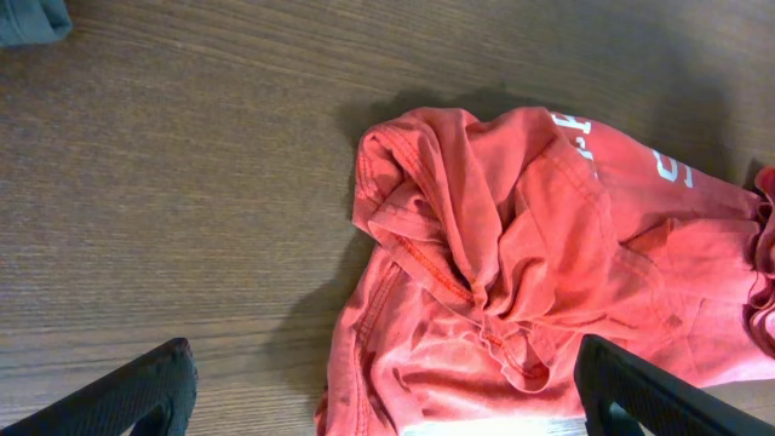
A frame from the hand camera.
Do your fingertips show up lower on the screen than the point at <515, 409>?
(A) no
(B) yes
A
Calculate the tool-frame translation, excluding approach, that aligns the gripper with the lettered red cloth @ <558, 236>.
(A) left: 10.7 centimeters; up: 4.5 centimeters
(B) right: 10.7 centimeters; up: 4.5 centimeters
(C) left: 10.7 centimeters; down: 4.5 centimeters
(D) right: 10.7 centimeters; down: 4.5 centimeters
D
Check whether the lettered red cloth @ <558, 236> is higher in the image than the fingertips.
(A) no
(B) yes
B
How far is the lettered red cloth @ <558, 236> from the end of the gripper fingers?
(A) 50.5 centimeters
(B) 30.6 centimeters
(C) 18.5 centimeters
C
